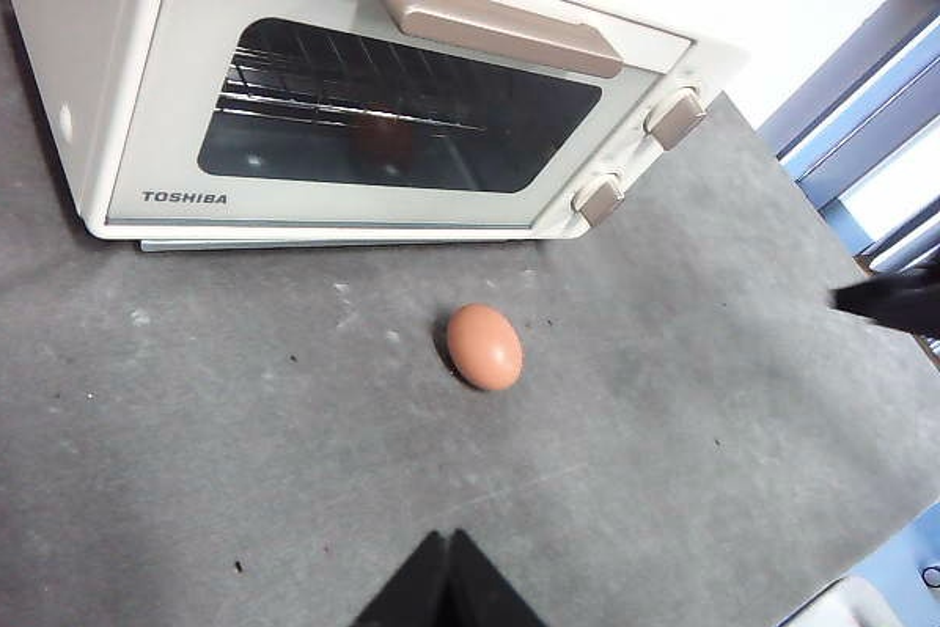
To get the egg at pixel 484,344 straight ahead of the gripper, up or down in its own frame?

In the gripper's own frame, the vertical direction toward the egg at pixel 484,344 is down.

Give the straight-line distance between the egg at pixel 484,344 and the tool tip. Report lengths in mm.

That's about 321 millimetres.

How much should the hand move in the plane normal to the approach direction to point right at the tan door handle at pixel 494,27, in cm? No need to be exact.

To line the gripper up with the tan door handle at pixel 494,27 in its own frame, it should move 2 centimetres to the right and 10 centimetres up.

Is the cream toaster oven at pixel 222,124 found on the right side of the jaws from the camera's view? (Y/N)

N.

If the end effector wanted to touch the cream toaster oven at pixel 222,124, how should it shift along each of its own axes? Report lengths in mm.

Shift 101 millimetres to the left, 65 millimetres up and 231 millimetres forward.

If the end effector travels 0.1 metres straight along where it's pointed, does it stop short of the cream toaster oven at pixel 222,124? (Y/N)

Y.

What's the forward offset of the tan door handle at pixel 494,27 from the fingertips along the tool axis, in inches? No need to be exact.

About 9 inches, forward only.

